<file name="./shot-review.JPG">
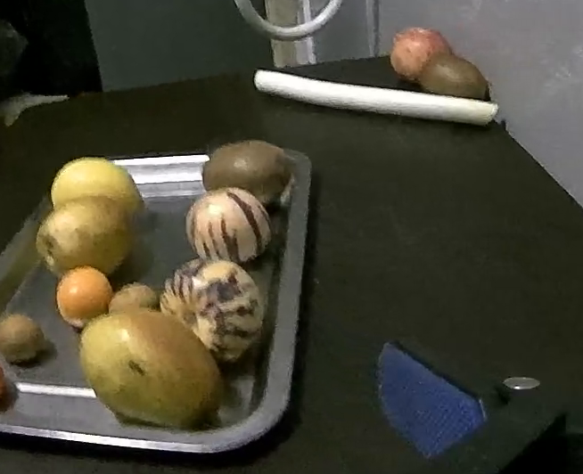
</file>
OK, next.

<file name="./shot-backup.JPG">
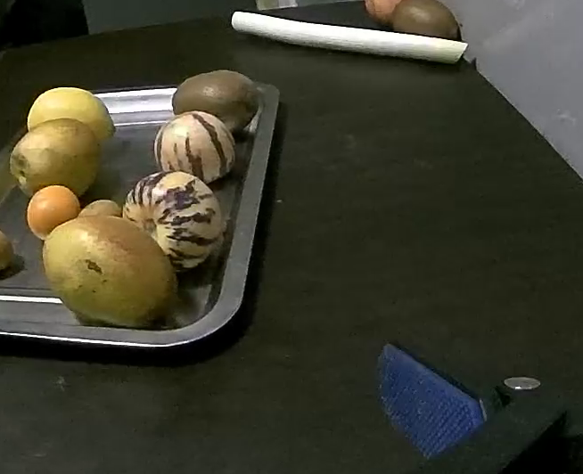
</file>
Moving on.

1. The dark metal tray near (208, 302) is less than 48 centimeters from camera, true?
Yes.
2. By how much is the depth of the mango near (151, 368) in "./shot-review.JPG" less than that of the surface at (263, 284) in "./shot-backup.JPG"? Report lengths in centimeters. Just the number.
7
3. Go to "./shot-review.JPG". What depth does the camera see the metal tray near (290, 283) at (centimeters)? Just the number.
39
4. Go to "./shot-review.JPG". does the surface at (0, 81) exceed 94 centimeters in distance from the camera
Yes.
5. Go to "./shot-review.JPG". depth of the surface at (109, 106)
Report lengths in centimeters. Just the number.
71
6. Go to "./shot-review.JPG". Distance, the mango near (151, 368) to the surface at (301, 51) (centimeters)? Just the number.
83
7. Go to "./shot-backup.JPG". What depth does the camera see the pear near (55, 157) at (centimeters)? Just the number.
40
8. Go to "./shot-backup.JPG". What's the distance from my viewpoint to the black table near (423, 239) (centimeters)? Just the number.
38
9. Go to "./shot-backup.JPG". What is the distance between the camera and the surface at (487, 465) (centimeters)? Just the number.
7
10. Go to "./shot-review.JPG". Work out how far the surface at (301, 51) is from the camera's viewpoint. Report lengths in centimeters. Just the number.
103
